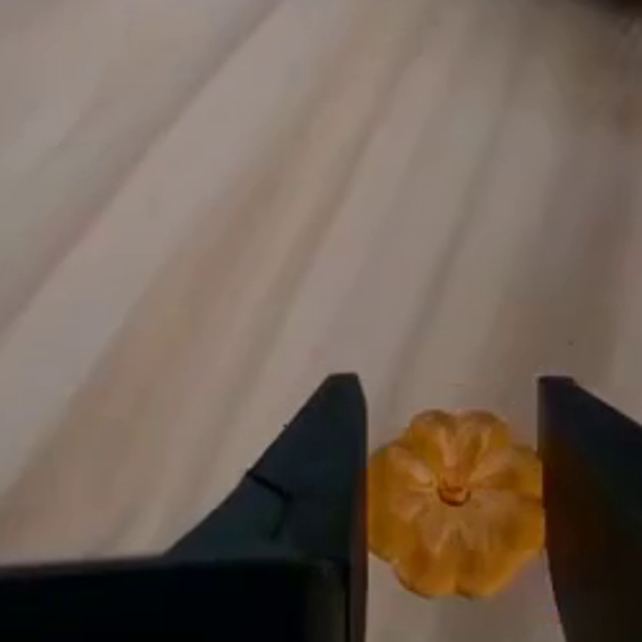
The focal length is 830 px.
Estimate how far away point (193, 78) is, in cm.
26.7
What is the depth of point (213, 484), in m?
0.177
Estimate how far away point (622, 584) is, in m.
0.078
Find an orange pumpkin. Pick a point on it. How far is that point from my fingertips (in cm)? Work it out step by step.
Where the fingertips would meet: at (491, 425), depth ≈ 11.0 cm
Orange pumpkin: at (456, 512), depth ≈ 10.3 cm
Forward = object depth - fingertip depth = 10.3 - 11.0 = -0.7 cm
Right of the fingertips ≈ -0.5 cm
Down from the fingertips ≈ 1.0 cm
Straight-line distance = sqrt(forward^2 + right^2 + down^2) = sqrt((-0.7)^2 + (-0.5)^2 + 1.0^2) = 1.3 cm
